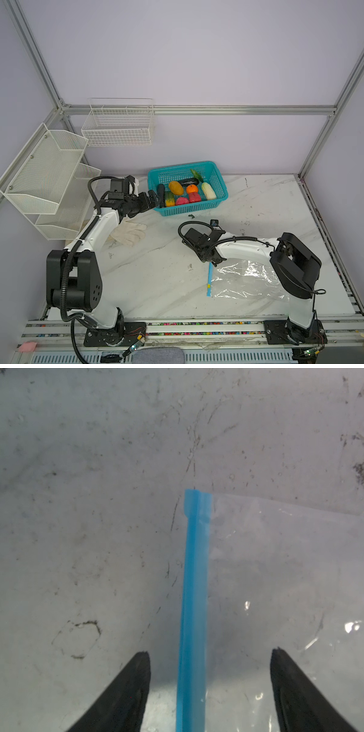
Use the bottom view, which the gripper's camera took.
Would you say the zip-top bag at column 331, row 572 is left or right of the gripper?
Right

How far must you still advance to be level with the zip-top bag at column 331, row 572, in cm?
5.3 cm

